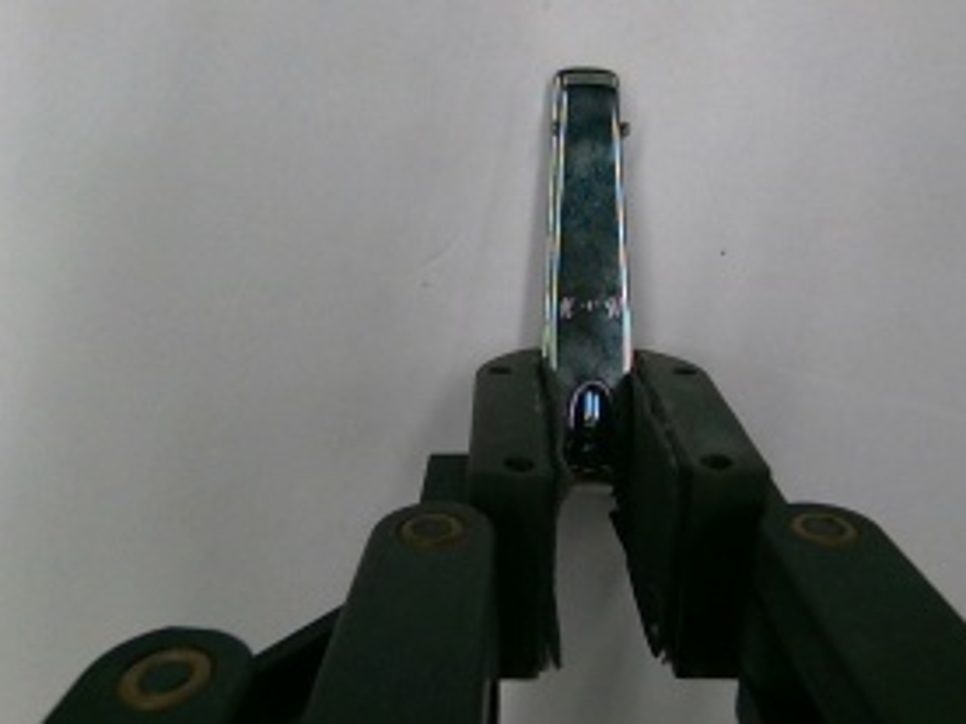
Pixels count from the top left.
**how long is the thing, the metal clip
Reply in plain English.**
The actual length of the metal clip is close to 5.5 centimeters.

